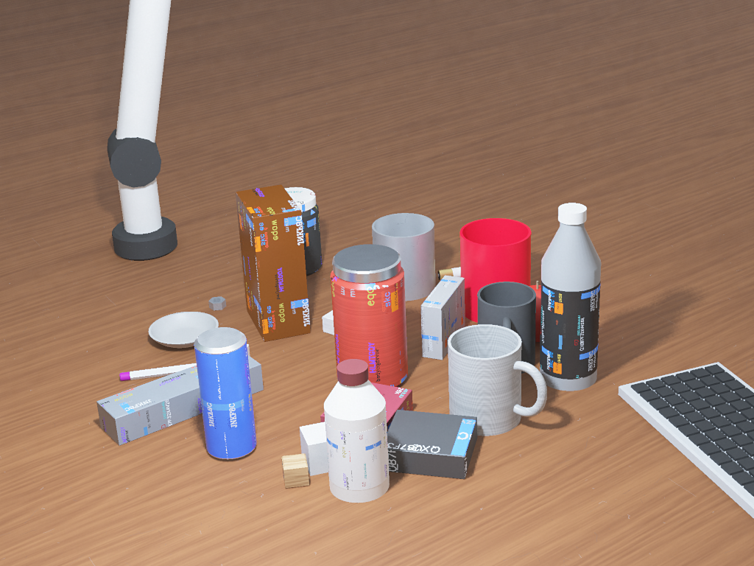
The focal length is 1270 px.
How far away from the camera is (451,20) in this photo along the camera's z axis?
294.6cm

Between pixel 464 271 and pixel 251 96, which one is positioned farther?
pixel 251 96

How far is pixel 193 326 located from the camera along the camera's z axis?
1597 mm

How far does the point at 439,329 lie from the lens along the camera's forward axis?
148.2 cm

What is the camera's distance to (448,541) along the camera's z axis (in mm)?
1188

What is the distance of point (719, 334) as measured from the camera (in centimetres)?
152.6

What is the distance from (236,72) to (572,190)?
0.942 meters

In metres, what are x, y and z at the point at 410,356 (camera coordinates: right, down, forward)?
(0.040, 0.088, 1.512)

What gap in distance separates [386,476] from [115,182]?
0.999m

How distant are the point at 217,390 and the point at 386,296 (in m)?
0.219

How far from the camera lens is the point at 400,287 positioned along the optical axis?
4.581 ft

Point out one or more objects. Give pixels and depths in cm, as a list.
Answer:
- nut (217, 303): 164.0 cm
- bottle (570, 304): 137.7 cm

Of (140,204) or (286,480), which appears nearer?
(286,480)

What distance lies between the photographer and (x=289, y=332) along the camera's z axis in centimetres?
156.5

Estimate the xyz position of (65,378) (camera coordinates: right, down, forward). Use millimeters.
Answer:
(-369, 113, 1500)

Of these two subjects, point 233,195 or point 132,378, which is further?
point 233,195

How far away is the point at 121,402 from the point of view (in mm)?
1375

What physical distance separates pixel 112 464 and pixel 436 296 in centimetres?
42.4
